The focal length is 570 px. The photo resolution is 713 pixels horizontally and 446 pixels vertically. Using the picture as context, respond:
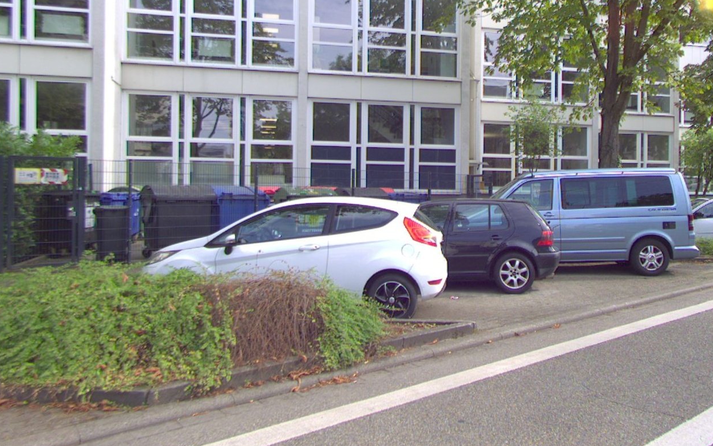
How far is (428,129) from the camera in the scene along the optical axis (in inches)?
903

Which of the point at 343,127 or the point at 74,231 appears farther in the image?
the point at 343,127

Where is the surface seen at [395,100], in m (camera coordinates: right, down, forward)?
(1.32, -3.89, 18.53)

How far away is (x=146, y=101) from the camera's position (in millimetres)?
20237

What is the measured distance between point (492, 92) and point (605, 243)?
18086mm

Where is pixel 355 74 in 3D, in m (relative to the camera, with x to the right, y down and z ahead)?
(-0.01, -4.62, 18.18)

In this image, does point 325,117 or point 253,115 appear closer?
point 253,115

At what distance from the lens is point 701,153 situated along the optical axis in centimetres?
2760

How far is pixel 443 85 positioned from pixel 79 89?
37.5 ft

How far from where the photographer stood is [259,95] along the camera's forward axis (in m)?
17.9

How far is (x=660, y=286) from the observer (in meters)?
8.54

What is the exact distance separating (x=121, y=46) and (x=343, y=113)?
8.53m

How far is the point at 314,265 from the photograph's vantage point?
18.3 feet

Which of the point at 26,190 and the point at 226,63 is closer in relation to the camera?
the point at 26,190

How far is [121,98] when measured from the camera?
56.5 feet

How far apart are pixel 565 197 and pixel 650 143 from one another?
1887cm

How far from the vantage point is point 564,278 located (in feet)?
31.7

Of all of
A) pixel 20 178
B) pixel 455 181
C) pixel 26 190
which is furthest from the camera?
pixel 455 181

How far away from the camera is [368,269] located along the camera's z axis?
6.62 meters

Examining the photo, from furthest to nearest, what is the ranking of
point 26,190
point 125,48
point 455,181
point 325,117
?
point 325,117
point 455,181
point 125,48
point 26,190

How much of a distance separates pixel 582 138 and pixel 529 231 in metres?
18.2

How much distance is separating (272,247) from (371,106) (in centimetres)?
1679

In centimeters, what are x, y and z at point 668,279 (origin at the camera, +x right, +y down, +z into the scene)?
(537, 93, 950)
